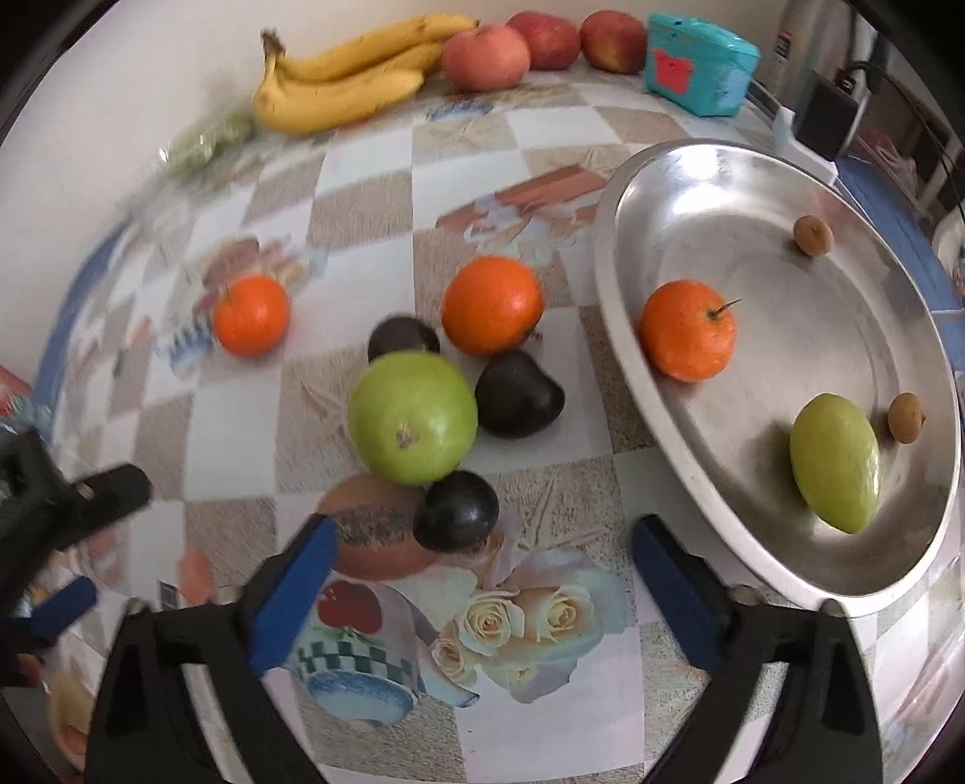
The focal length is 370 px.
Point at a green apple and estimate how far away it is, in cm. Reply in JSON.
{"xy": [414, 420], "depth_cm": 8.8}
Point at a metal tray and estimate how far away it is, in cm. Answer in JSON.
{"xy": [698, 210], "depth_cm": 14.6}
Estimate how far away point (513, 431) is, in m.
0.116
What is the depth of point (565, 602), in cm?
10.8
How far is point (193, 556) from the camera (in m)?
0.129
